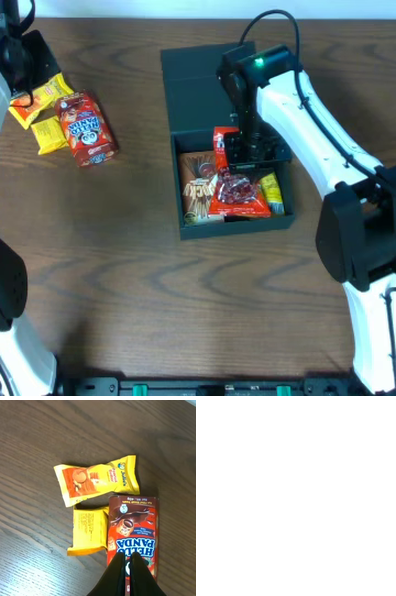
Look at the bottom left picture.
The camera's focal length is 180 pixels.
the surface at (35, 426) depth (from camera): 31.0 cm
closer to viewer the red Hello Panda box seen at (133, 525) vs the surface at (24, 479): the red Hello Panda box seen at (133, 525)
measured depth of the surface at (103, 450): 30.6 cm
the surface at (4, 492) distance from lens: 30.2 cm
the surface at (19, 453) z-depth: 30.6 cm
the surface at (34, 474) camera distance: 30.4 cm
